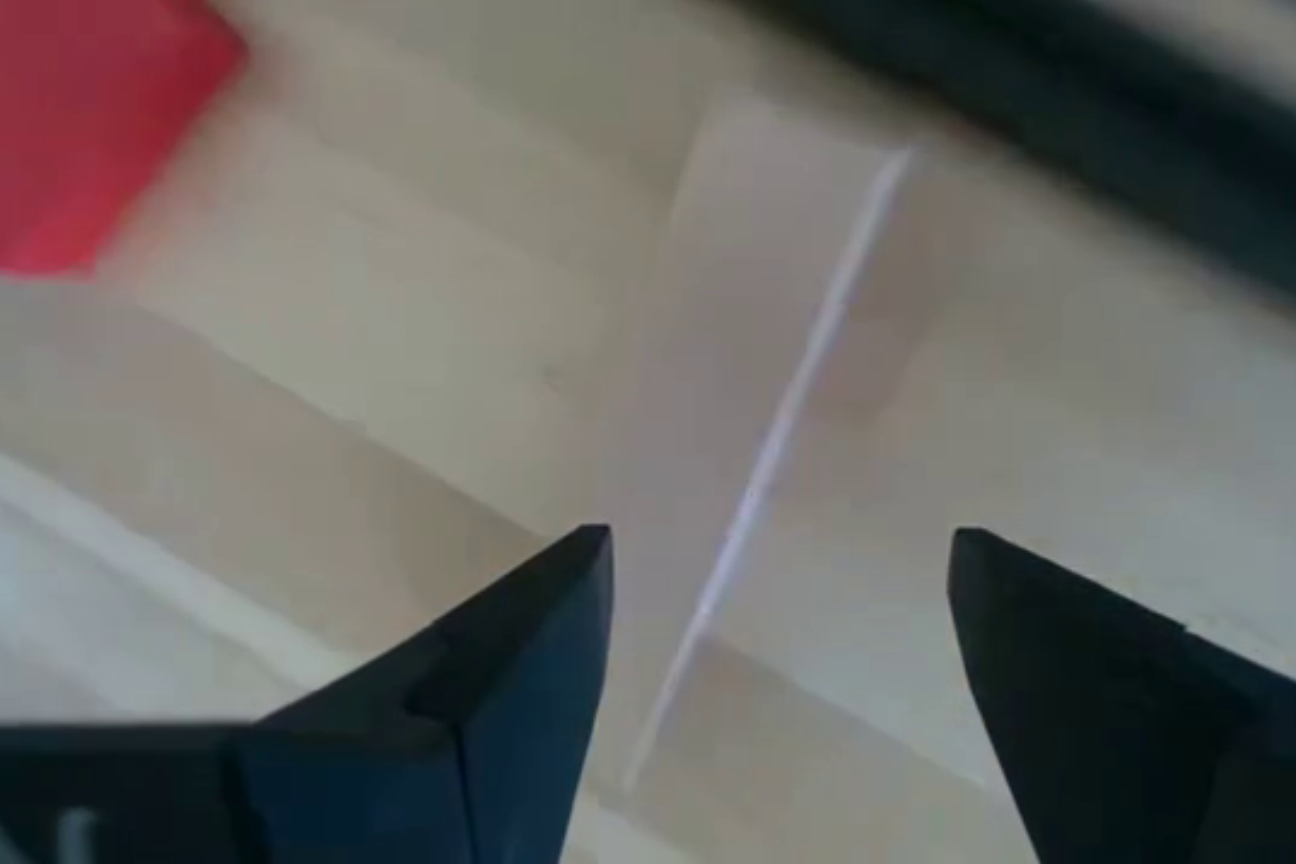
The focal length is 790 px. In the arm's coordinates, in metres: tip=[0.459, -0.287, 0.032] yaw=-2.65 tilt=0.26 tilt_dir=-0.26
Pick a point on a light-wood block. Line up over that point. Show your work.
Light-wood block: at (763, 430)
Going straight down, the gripper lands at: (807, 497)
Error right in the image ≈ -0.008 m
Error up in the image ≈ 0.012 m
Image right, in the arm's axes = (cos(yaw), sin(yaw)) = (cos(-2.65), sin(-2.65)) = (-0.882, -0.472)
Image up, in the arm's axes = (-sin(yaw), cos(yaw)) = (0.472, -0.882)
Move = error right × image right + error up × image up = -0.008 × (-0.882, -0.472) + 0.012 × (0.472, -0.882) = (0.013, -0.007) m
Target = tip + move = (0.459, -0.287) + (0.013, -0.007) = (0.472, -0.294) m
Distance to move = √(0.013² + (-0.007)²) = 0.015 m
Already lined up (within 0.02 m)? 0.015 < 0.02, so yes
